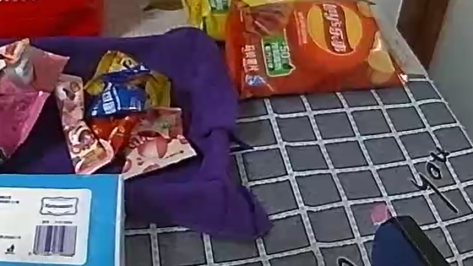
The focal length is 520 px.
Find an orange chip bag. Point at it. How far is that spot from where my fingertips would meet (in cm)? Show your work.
Where the fingertips would meet: at (164, 212), depth ≈ 12.9 cm
Orange chip bag: at (301, 46), depth ≈ 52.7 cm
Forward = object depth - fingertip depth = 52.7 - 12.9 = 39.8 cm
Right of the fingertips ≈ 14.7 cm
Down from the fingertips ≈ -6.0 cm
Straight-line distance = √(forward² + right² + down²) = √(39.8² + 14.7² + (-6.0)²) = 42.9 cm
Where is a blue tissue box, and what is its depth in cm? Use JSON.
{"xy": [24, 236], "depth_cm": 34.5}
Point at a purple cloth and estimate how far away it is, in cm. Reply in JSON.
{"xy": [198, 195], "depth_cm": 40.7}
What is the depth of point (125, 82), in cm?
47.0
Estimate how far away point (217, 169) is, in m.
0.425
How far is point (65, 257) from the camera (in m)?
0.335
